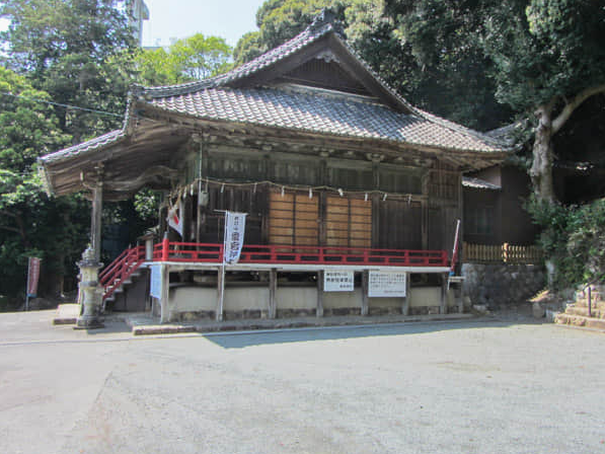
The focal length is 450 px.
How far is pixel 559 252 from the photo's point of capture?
1708 centimetres

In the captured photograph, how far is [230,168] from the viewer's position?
13.8 meters

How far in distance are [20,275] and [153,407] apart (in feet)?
77.2

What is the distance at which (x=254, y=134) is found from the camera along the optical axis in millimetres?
13362

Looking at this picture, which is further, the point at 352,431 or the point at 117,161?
the point at 117,161

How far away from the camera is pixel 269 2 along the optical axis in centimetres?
3847

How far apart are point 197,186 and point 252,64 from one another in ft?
17.6

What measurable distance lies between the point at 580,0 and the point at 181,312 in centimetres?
1588

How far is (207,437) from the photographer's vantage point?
4.50 meters

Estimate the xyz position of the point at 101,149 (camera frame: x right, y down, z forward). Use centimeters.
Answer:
(-587, -227, 1321)

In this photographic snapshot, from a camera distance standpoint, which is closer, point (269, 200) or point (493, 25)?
point (269, 200)

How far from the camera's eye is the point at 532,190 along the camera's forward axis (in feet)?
67.6

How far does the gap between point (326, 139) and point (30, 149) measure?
1949 centimetres

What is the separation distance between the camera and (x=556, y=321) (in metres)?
14.0

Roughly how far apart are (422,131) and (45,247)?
20.3 meters

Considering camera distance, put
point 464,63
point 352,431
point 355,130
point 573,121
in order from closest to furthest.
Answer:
point 352,431 < point 355,130 < point 573,121 < point 464,63

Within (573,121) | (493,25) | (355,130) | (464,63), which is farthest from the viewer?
(464,63)

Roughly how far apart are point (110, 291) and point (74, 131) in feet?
57.3

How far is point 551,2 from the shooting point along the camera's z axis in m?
14.9

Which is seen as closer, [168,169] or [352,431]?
[352,431]

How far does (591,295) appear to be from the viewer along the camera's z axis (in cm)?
1397

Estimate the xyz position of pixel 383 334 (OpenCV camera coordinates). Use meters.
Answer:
(2.06, 2.74, 11.41)

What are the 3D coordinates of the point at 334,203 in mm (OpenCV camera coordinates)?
(1099, -807, 15213)
